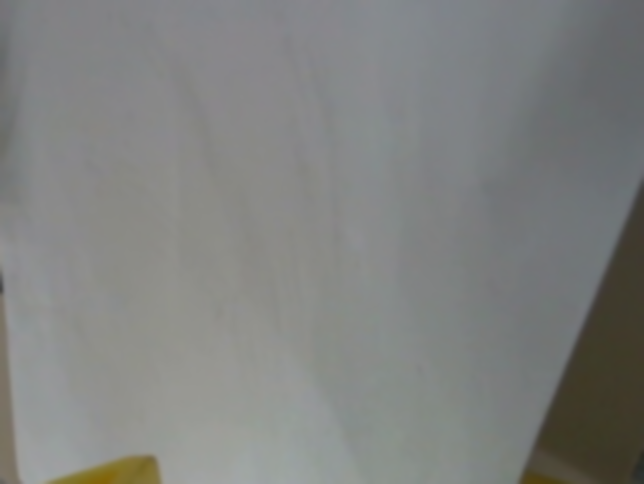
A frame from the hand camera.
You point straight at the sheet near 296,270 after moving 0.1 in to the right and 0.9 in up.
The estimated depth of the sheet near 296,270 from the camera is 5.1 in.
